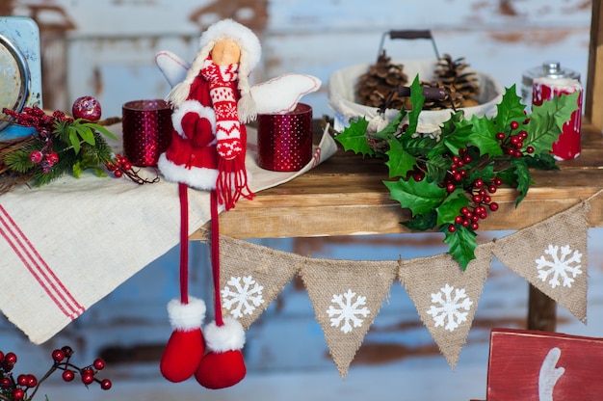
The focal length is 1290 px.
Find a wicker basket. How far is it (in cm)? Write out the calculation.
Location: (411, 68)
Opposite edges: (328, 95), (500, 97)
Apparent span = √((500 − 328)² + (97 − 95)²) = 172 px
True span ≈ 25.8 cm
Depth = focal length × true span ÷ apparent span = 1290 × 25.8 ÷ 172 = 193.5 cm
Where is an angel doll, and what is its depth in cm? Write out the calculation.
Location: (217, 173)
Opposite edges: (196, 378), (228, 19)
Apparent span = √((228 − 196)² + (378 − 19)²) = 360 px
True span ≈ 46.4 cm
Depth = focal length × true span ÷ apparent span = 1290 × 46.4 ÷ 360 = 166.3 cm
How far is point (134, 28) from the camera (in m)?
2.501
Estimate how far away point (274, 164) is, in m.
1.756
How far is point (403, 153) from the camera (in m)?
1.682
